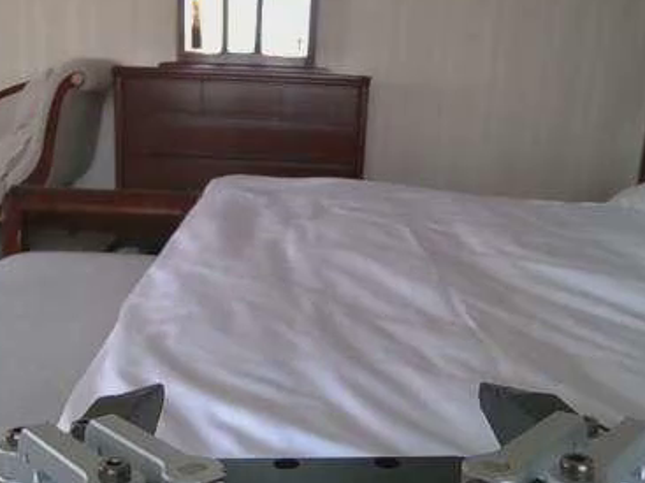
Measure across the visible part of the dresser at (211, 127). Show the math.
Actual size ≈ 112.7 cm
Endpoints: (116, 127), (364, 127)
Apparent size = 364 - 116 = 248 px
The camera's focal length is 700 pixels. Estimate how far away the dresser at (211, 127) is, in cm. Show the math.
Depth = focal length * actual size / apparent size = 700 * 112.7 / 248 = 318.1 cm
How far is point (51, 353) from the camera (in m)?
1.107
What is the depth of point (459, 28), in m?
3.524
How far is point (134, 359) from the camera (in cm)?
69.6
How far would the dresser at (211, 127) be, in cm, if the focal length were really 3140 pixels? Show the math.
Depth = focal length * actual size / apparent size = 3140 * 112.7 / 248 = 1426.9 cm
